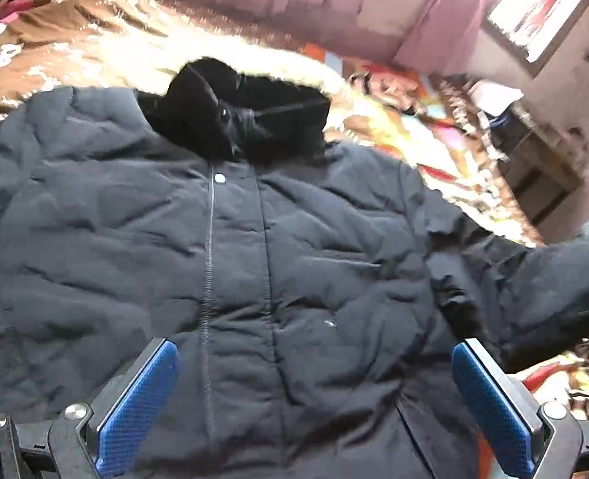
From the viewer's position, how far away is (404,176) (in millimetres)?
445

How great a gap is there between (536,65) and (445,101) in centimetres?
86.1

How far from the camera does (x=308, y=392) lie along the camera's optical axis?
24.9 cm

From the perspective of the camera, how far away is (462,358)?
0.315ft

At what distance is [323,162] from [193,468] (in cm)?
37.3

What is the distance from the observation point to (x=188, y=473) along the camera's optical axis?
179 millimetres

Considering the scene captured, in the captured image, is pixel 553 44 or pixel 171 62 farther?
pixel 553 44

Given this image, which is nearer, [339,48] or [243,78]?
[243,78]

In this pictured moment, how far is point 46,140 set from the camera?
25.0cm

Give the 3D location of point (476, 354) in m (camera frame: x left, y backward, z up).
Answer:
(-0.058, -0.090, -0.037)

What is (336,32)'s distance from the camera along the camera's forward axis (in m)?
1.032

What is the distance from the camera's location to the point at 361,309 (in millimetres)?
308

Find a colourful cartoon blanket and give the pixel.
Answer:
(55, 31)

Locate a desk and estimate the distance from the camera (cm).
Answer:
(536, 164), 135.0 cm

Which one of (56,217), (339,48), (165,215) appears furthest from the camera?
(339,48)

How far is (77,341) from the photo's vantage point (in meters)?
0.191

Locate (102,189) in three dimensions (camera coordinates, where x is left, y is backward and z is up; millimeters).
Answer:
(177, -265, 46)

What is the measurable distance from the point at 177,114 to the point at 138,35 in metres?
0.325

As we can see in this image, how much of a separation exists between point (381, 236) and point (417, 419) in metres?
0.206
